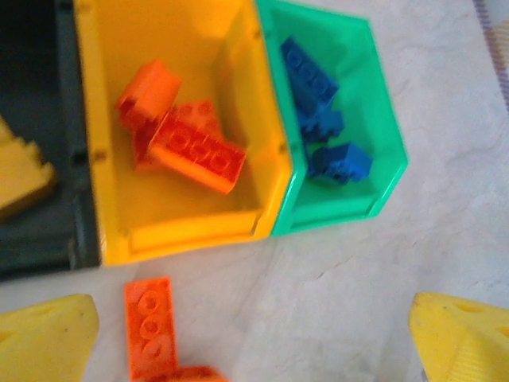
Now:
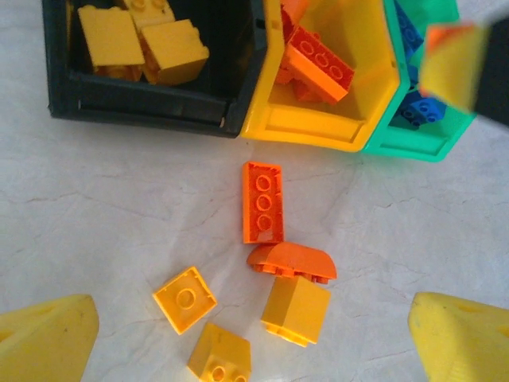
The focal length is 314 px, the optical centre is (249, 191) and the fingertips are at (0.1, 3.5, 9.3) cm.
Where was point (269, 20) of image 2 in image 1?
[92, 150]
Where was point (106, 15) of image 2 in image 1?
out of view
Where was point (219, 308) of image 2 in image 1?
out of view
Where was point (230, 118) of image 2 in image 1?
[81, 256]
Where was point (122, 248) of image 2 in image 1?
out of view
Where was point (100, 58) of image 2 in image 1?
out of view
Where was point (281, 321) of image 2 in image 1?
out of view
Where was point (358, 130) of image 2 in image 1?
[256, 222]
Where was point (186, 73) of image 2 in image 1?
[24, 204]
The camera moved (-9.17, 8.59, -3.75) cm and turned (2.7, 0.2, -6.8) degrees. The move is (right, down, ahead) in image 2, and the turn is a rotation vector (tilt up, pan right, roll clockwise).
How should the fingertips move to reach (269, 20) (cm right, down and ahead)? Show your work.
Match in image 1: (92, 150)
Lens distortion: small
With the camera's turn undone = (92, 150) rotated by (-2.7, -0.2, 6.8) degrees = (97, 147)
Shift in x = 97 - 269 = -172 px
Pixels from centre = 97 - 249 = -152 px
Depth = (focal length × move right - pixels from centre × move ahead) / shift = (314 × (-9.17) - (-152) × (-3.75)) / (-172) = (-2879.38 - 570) / (-172) = -3449.38 / (-172) = 20.1 cm
Right of the camera ≈ 1.3 cm
Down from the camera ≈ -11.1 cm
From the fingertips = (right, down, depth) - fingertips = (1.3, -11.1, 20.1) - (0.1, 3.5, 9.3) = (1.2, -14.6, 10.8) cm
Between the fingers? no
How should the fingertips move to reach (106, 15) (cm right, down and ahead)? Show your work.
Match in image 1: out of view, so can't triangulate
Depth ≈ 19.8 cm
Right of the camera ≈ -9.2 cm
Down from the camera ≈ -11.3 cm
From the fingertips = (right, down, depth) - fingertips = (-9.2, -11.3, 19.8) - (0.1, 3.5, 9.3) = (-9.3, -14.8, 10.5) cm
Between the fingers? no
